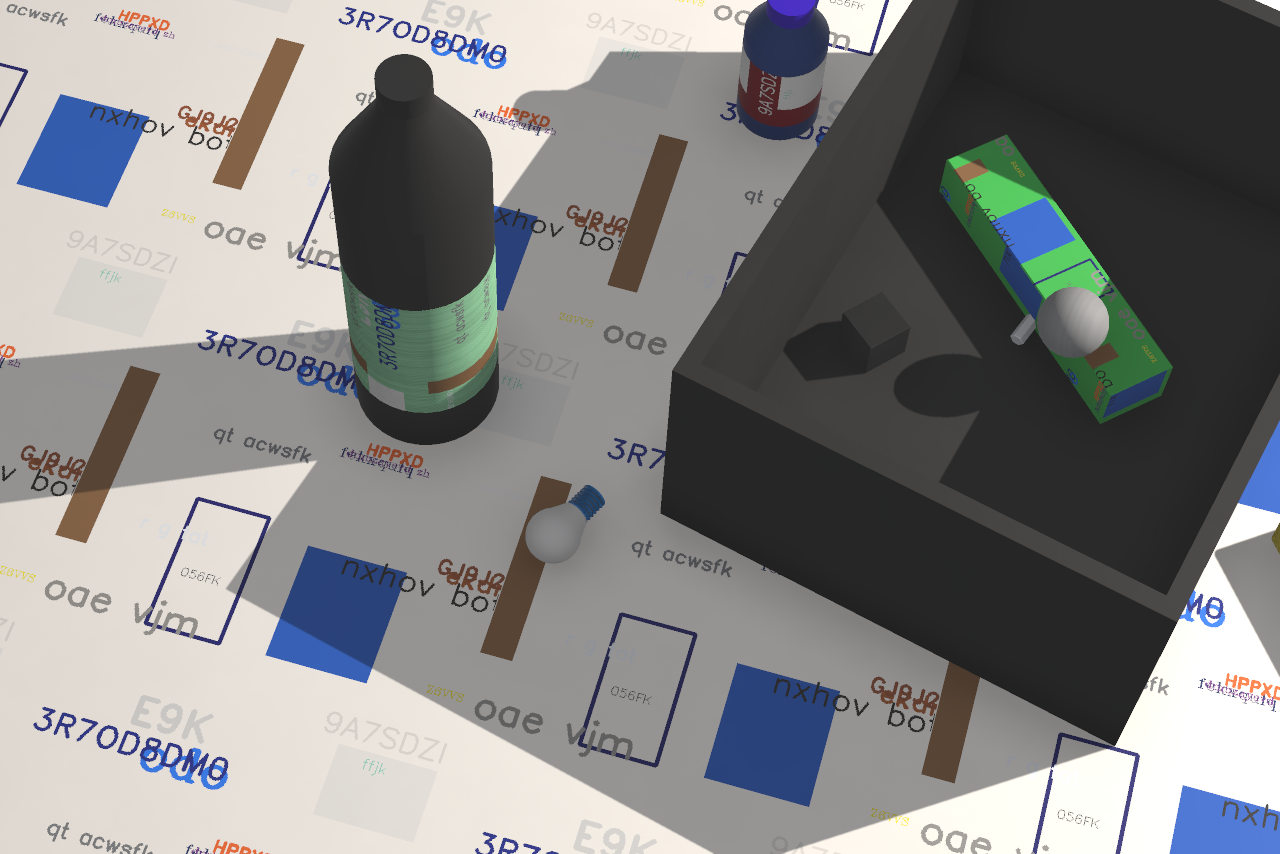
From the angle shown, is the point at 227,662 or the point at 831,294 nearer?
the point at 227,662

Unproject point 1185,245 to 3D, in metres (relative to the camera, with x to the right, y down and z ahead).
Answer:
(0.349, -0.116, 1.661)

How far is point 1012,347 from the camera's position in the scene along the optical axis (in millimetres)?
1620

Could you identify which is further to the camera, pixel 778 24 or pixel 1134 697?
pixel 778 24

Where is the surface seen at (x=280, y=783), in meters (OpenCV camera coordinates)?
(-0.203, 0.202, 1.468)

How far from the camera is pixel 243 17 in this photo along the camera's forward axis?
5.676 feet

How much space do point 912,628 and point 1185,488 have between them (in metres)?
0.202

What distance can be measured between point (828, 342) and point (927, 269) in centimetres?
8.5

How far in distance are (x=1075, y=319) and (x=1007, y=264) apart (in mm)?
95

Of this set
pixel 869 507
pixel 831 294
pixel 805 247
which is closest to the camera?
pixel 869 507

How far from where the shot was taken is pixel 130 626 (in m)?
1.512

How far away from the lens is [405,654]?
1509 millimetres

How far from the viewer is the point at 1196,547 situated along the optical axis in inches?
53.86

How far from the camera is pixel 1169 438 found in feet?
5.223

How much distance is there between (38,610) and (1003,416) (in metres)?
0.592

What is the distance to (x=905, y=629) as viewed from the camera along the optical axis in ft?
4.967

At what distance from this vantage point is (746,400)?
1403 mm
